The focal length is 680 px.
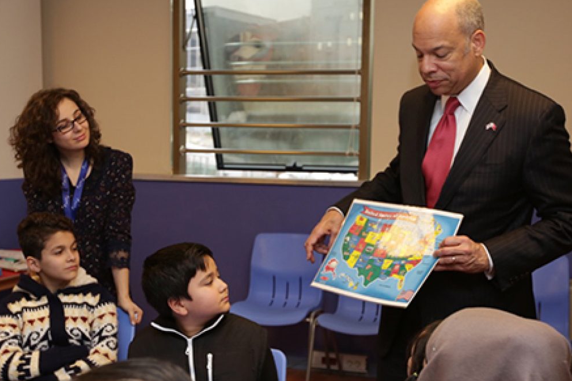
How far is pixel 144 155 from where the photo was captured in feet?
15.4

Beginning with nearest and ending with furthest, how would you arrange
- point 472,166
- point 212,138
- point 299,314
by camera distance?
point 472,166 → point 299,314 → point 212,138

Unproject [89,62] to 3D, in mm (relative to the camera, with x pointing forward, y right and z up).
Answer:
(4804, -1370, 894)

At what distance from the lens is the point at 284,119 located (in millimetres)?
4752

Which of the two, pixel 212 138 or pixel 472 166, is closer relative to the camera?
pixel 472 166

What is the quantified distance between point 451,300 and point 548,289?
187cm

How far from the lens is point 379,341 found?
210 cm

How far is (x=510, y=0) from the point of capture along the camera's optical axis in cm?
387

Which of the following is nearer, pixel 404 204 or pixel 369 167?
pixel 404 204

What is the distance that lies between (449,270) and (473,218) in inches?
6.5

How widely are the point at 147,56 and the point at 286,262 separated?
1.70m

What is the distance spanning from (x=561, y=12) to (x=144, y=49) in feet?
8.64

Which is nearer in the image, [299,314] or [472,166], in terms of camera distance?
[472,166]

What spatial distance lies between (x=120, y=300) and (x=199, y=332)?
0.68m

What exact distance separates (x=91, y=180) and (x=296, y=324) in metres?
2.09

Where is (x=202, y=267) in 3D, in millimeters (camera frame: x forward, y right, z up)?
(2102, -257, -237)

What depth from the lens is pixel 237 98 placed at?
4.44m

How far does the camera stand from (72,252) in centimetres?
241

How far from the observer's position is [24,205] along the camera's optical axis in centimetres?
466

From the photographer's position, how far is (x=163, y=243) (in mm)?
4611

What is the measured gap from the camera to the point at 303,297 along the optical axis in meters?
4.13

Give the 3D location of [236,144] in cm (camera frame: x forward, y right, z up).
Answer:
(493, -36, 33)

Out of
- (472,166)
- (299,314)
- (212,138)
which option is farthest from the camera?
(212,138)
